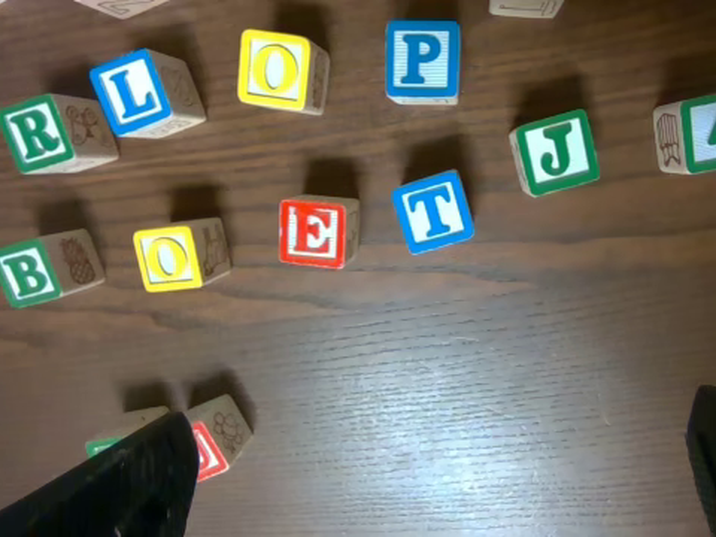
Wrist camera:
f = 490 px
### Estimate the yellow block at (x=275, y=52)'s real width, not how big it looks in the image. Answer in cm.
3.0 cm, roughly.

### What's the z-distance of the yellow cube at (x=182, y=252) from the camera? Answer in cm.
The camera is 22.4 cm from the yellow cube at (x=182, y=252).

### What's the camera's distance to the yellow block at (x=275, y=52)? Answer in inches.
It's 7.9 in away.

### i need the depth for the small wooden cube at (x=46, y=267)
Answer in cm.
It's 23.1 cm away.

